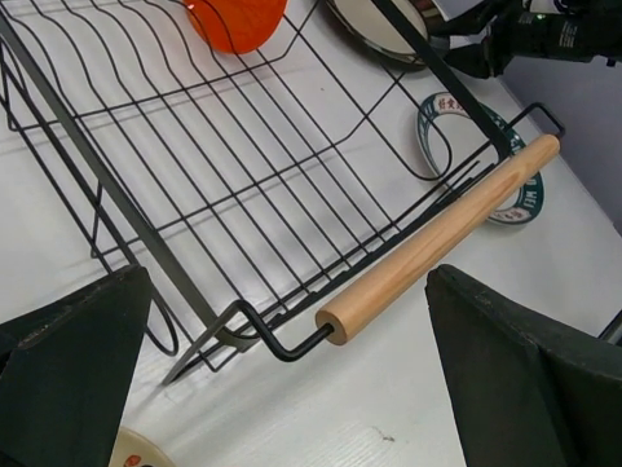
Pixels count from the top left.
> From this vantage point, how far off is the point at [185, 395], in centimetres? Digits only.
36.1
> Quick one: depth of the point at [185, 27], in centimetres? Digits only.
53.3
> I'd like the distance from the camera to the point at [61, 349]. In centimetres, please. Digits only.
9.6
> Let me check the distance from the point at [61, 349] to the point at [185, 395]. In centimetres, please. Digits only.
28.3
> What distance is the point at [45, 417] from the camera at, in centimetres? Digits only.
9.1
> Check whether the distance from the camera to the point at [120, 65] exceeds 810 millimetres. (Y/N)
N
